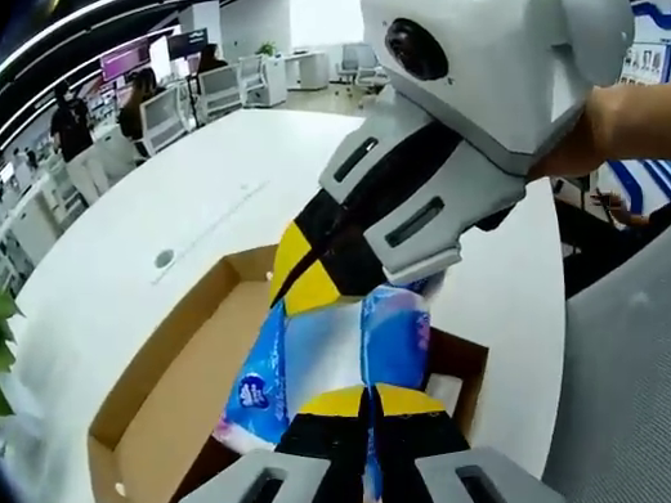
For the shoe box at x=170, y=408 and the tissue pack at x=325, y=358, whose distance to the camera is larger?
The shoe box
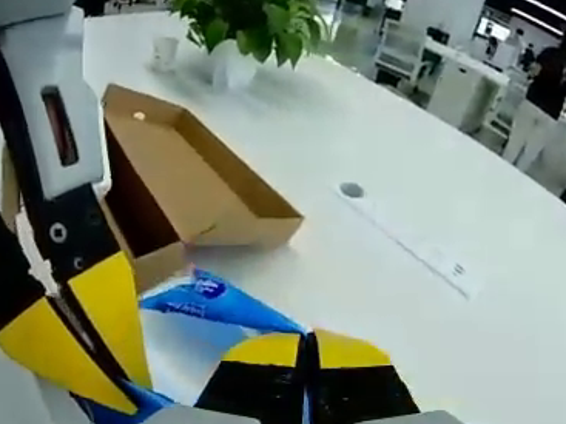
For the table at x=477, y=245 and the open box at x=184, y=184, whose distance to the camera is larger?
The table
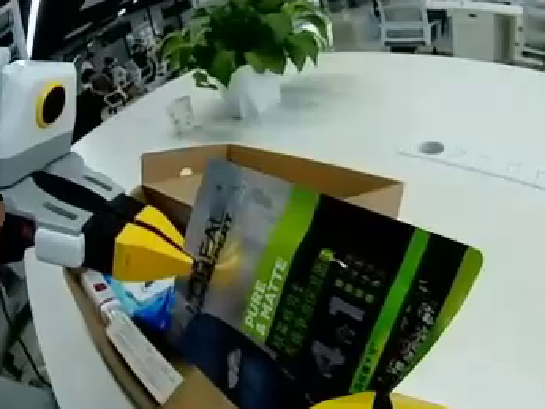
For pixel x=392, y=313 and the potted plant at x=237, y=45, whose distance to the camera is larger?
The potted plant at x=237, y=45
